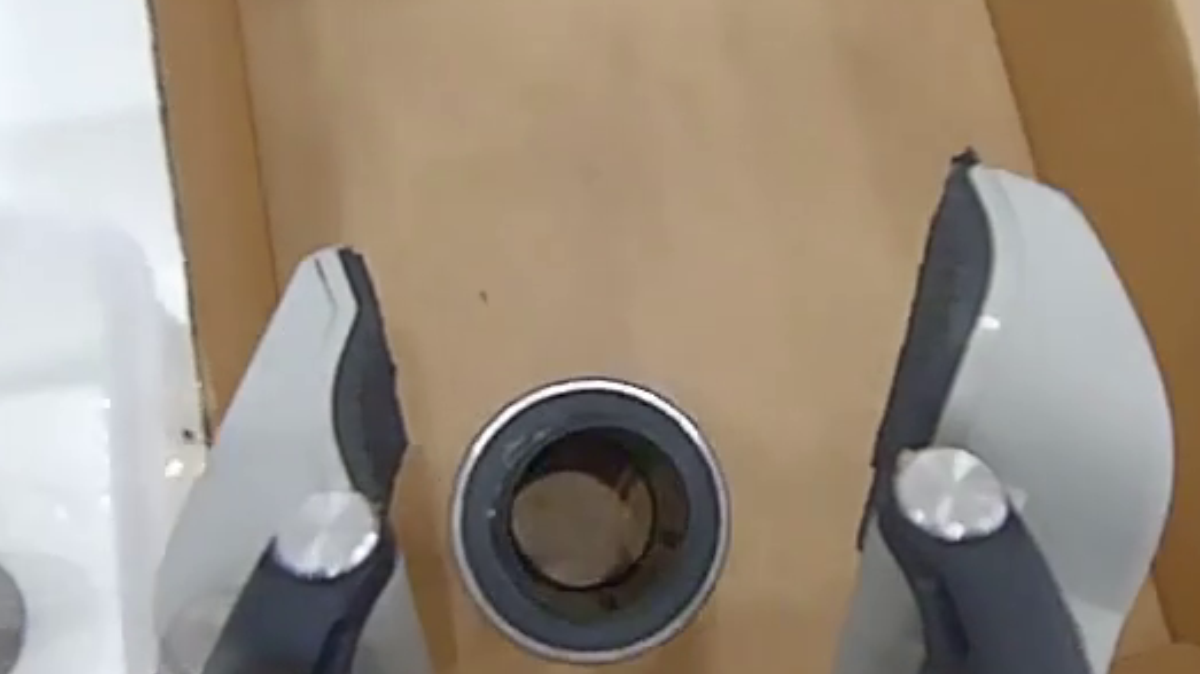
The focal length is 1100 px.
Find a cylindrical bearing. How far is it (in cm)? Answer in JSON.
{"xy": [588, 503], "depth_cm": 24.1}
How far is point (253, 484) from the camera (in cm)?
9.7
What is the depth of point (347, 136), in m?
0.279
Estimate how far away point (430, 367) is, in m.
0.269
